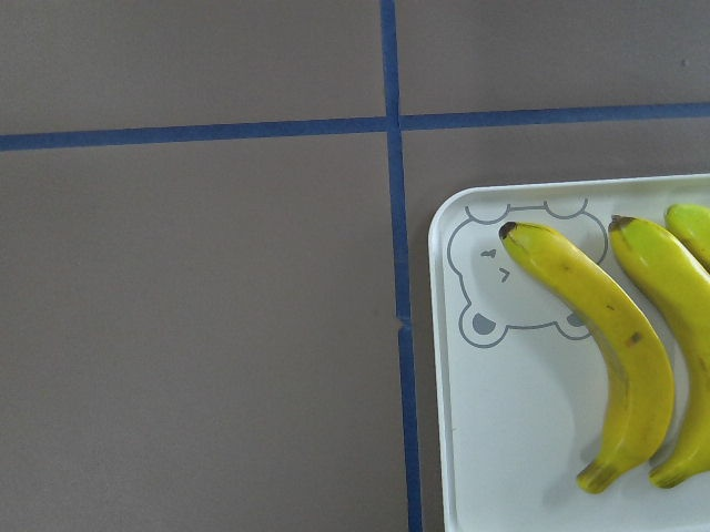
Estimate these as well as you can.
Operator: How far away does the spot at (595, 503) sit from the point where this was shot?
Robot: From the viewpoint of this photo, the spot at (595, 503) is 37.5 cm away.
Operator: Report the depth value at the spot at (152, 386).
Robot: The camera sees the spot at (152, 386) at a depth of 34.9 cm.
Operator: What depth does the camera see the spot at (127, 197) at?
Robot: The estimated depth of the spot at (127, 197) from the camera is 34.0 cm.
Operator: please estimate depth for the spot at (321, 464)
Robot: The estimated depth of the spot at (321, 464) from the camera is 36.1 cm.
